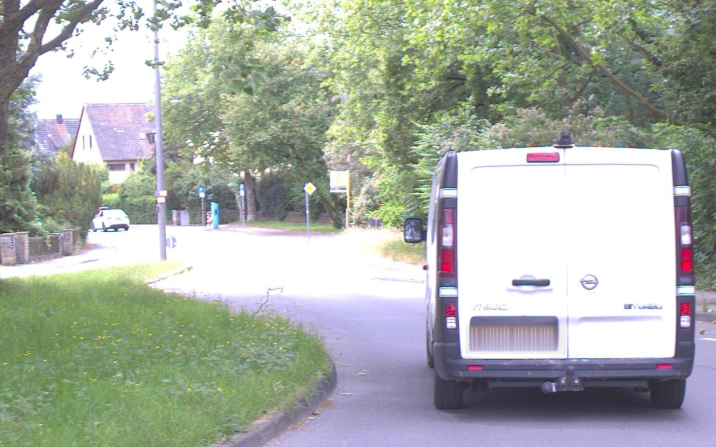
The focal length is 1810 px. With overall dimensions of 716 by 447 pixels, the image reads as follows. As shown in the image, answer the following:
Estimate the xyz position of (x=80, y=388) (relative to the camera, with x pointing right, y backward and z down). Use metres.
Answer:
(-1.89, -12.27, 1.12)

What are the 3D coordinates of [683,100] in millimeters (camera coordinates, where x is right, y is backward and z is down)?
(6492, -36253, -2437)

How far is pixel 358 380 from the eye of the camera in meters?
15.7

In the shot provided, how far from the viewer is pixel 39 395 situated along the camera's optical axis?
12.4m

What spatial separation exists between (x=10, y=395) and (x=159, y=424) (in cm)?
192

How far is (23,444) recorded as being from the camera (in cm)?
972

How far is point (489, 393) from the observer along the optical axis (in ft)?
42.1

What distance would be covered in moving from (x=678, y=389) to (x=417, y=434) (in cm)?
192

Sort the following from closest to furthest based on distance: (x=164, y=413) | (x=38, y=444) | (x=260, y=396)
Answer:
(x=38, y=444), (x=164, y=413), (x=260, y=396)

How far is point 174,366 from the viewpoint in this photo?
1424cm

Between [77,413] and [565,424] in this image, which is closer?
[77,413]

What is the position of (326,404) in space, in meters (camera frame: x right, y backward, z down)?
(-0.24, -13.42, 1.34)

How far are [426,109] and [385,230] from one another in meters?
19.4

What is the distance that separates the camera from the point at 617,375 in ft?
40.0

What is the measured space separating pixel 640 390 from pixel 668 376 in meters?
0.22

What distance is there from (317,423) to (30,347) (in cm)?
399

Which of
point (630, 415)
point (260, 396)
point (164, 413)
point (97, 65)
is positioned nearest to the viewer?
point (164, 413)

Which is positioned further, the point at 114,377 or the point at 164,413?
the point at 114,377

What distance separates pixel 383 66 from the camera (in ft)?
182

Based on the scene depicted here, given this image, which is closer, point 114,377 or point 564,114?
point 114,377

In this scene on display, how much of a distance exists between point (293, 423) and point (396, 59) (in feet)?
123

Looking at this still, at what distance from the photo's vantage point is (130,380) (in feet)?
40.7

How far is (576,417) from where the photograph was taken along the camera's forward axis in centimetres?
1292
